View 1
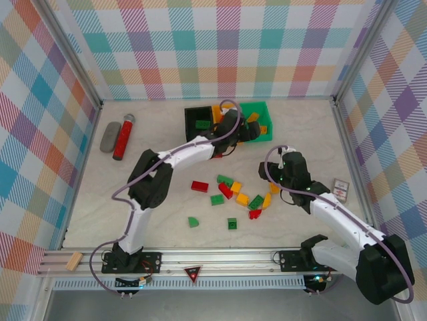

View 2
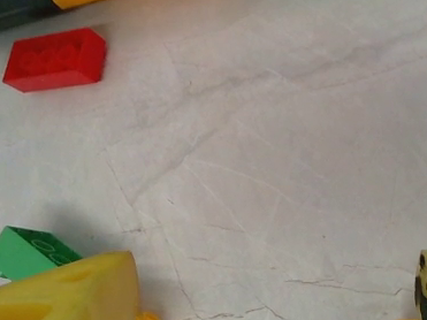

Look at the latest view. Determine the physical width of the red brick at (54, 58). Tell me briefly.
The true width of the red brick at (54, 58) is 3.6 cm.
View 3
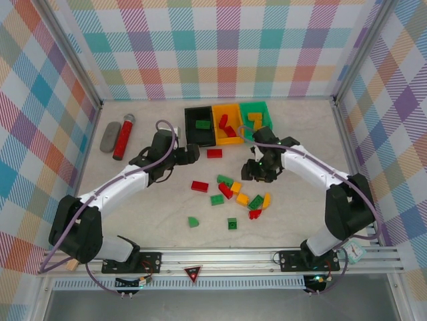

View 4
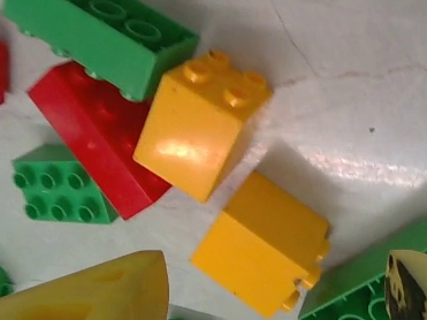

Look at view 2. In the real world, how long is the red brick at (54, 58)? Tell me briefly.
In real life, the red brick at (54, 58) is about 6.9 cm long.
